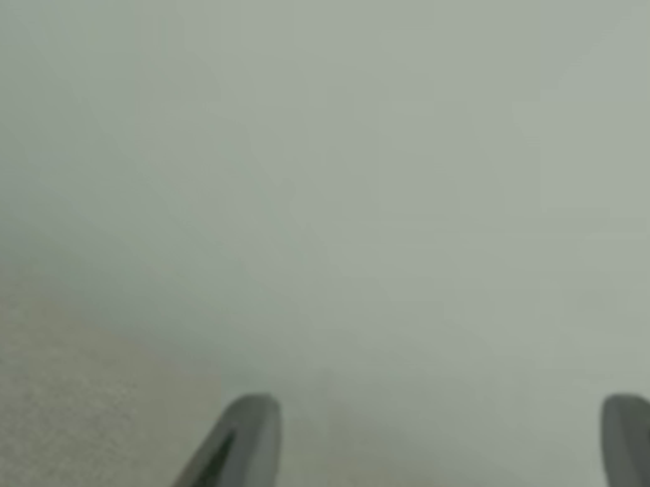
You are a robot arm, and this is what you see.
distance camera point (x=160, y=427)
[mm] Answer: 386 millimetres
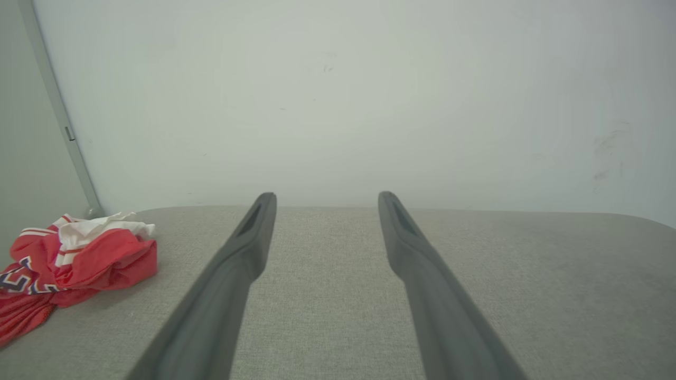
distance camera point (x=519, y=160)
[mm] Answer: 662 millimetres
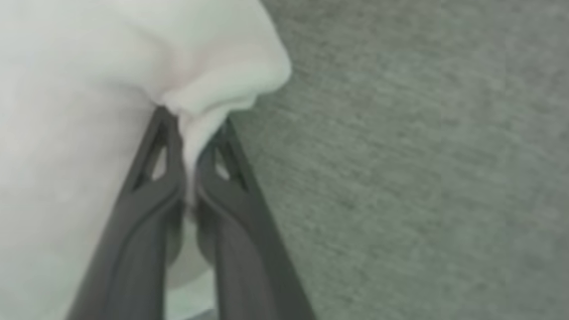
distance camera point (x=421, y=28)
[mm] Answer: 94 millimetres
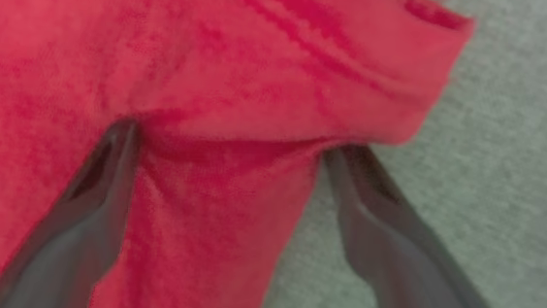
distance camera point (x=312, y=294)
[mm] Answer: 101 millimetres
